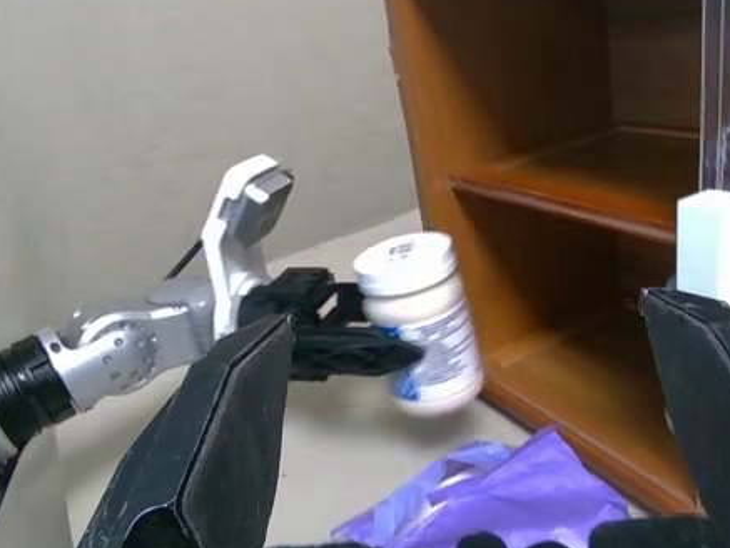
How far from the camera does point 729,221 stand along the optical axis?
0.799 feet

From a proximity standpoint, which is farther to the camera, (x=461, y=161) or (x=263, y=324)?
(x=461, y=161)

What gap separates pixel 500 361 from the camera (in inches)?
19.64

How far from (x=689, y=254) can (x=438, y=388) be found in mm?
178

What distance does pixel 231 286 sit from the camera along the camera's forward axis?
40.3cm

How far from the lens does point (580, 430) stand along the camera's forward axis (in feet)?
1.320

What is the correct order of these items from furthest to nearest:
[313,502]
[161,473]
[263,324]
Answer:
1. [313,502]
2. [263,324]
3. [161,473]

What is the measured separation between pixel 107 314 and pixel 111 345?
0.75 inches

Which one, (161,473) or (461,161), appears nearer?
(161,473)

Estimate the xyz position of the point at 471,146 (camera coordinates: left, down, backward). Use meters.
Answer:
(-0.076, -0.091, -0.464)

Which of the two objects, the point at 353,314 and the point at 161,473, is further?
the point at 353,314

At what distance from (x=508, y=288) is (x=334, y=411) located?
0.165 m

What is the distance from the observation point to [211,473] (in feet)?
0.243

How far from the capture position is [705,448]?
0.277ft

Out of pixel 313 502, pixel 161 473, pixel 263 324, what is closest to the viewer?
pixel 161 473

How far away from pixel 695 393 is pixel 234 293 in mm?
339

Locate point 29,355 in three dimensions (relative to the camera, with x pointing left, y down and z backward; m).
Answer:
(0.192, 0.047, -0.378)

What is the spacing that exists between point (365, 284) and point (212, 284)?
99mm

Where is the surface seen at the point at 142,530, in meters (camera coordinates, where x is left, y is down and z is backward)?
(0.022, 0.026, -0.066)

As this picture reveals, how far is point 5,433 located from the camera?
14.58 inches

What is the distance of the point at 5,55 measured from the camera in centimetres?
80.5

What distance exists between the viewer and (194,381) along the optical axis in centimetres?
8.6

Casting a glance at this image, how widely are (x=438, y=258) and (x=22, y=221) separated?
689mm
